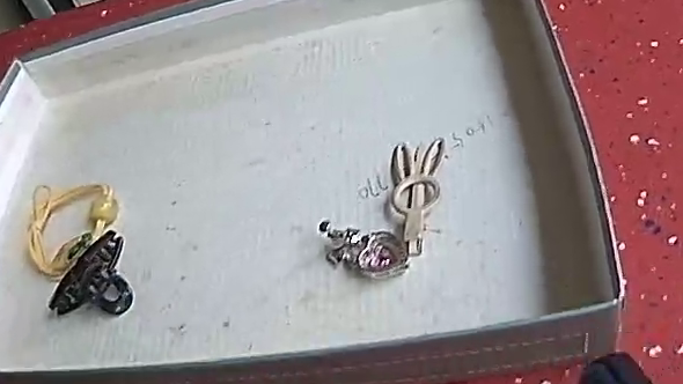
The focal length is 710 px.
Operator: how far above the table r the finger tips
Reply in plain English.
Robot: The fingertips are 4.1 inches off the table.
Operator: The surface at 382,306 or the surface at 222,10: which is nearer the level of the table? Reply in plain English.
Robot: Of the surface at 382,306 and the surface at 222,10, the surface at 382,306 is lower.
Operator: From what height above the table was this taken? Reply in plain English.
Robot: The camera is 8.5 inches above the table.
